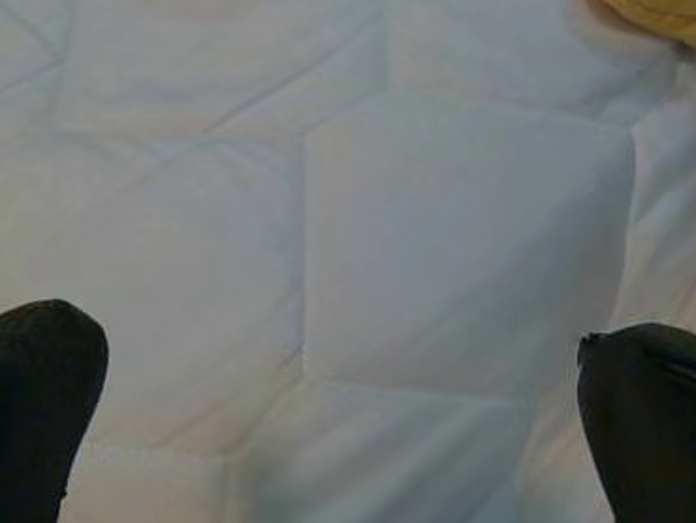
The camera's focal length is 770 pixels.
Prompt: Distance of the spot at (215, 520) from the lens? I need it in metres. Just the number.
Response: 0.230

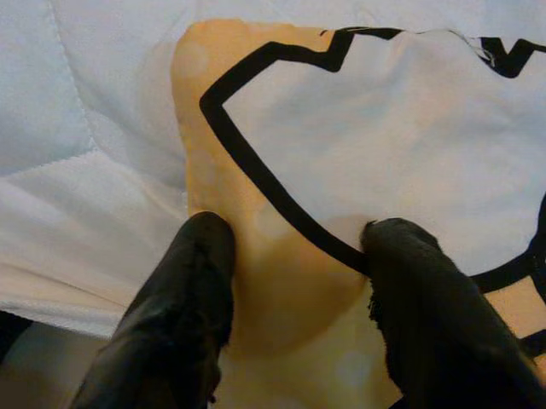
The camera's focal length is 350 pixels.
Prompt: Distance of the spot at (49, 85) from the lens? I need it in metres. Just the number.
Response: 0.113

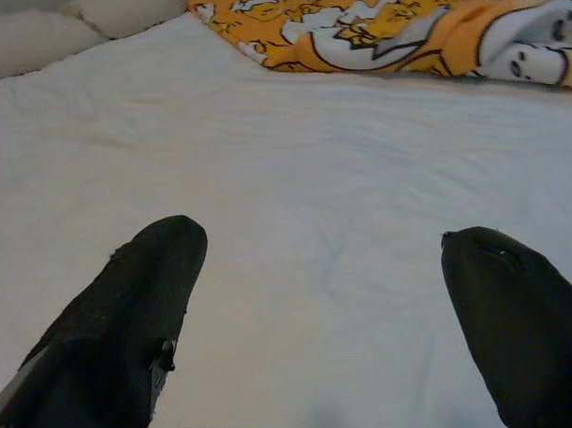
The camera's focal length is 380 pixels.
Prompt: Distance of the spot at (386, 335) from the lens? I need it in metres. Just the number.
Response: 0.286

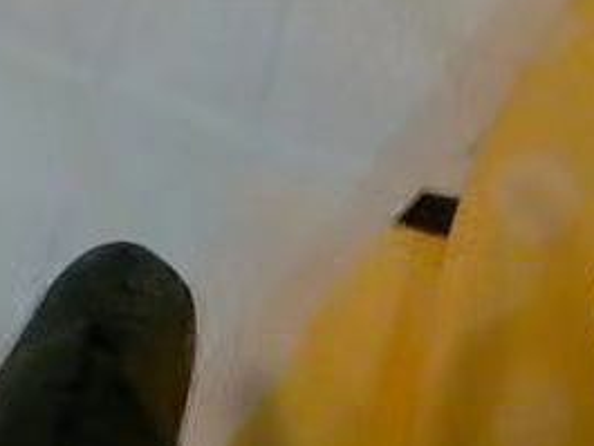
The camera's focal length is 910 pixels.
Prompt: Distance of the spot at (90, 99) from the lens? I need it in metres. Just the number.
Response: 0.150

